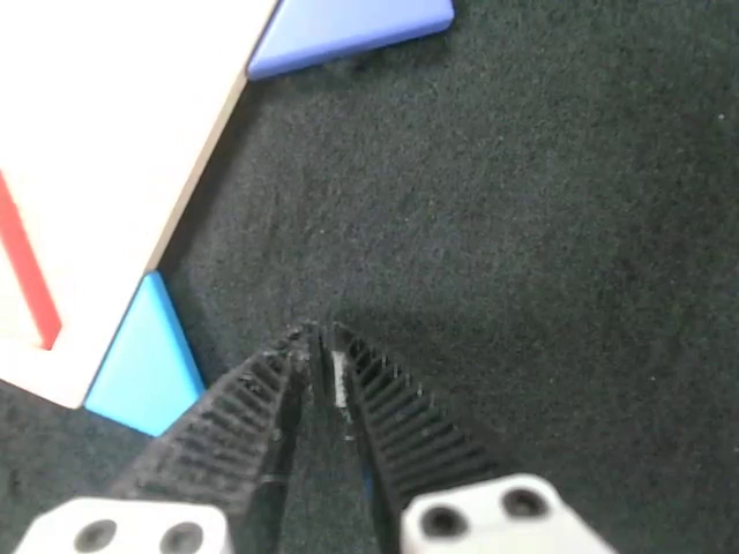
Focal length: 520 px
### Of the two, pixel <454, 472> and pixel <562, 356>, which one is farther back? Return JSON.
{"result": "pixel <562, 356>"}

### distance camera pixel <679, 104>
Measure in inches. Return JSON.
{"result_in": 5.2}

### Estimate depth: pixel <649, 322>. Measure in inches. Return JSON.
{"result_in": 5.4}

